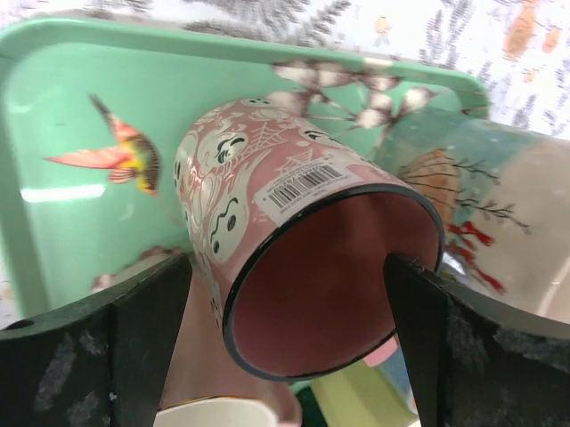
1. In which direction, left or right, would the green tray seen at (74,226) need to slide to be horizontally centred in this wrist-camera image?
right
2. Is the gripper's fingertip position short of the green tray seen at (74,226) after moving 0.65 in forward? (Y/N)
Y
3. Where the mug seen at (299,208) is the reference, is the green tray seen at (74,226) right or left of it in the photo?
left
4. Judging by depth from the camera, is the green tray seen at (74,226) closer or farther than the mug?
farther
